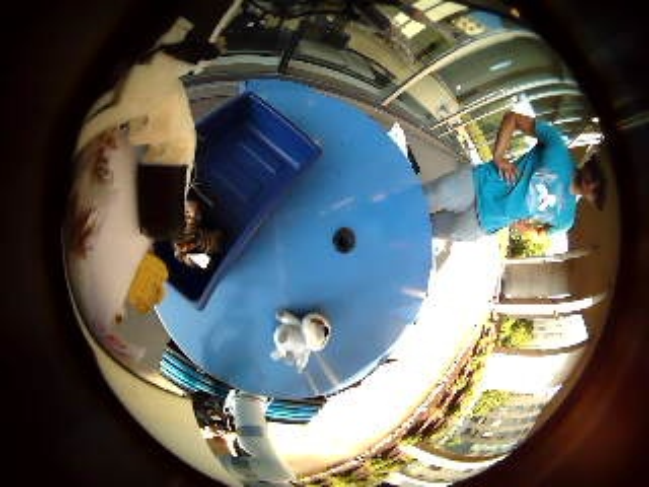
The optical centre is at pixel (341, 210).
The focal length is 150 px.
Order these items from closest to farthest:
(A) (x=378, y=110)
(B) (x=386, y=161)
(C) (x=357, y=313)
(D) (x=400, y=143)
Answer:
(C) (x=357, y=313)
(B) (x=386, y=161)
(D) (x=400, y=143)
(A) (x=378, y=110)

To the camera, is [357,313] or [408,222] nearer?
[357,313]

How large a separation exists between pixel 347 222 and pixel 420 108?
3330 mm

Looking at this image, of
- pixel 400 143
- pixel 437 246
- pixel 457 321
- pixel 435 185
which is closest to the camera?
pixel 435 185

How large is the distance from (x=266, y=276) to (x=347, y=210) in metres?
0.283

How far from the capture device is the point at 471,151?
10.759 feet

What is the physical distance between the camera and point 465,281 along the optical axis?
110.22 inches

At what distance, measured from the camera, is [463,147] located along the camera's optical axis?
3.424 m

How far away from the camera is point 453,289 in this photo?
2456 millimetres

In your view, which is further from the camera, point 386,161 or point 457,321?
point 457,321

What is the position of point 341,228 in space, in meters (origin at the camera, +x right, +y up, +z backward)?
(0.008, -0.011, -0.430)

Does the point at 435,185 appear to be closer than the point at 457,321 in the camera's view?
Yes

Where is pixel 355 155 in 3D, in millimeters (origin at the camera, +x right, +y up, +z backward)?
(58, 237, -496)

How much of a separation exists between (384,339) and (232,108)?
832mm

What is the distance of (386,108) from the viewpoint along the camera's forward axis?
1.532 metres

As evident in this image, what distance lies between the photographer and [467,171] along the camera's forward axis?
60.3 centimetres

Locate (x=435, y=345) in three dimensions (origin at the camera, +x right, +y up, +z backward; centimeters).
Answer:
(177.3, -223.9, -201.3)

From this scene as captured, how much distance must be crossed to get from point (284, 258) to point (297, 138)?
27.7 cm

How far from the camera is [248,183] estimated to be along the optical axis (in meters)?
0.318

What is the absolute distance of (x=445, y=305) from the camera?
7.333ft

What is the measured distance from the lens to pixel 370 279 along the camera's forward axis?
0.465m

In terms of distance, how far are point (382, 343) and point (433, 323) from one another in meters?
2.380

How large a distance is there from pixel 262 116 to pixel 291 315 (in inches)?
18.51
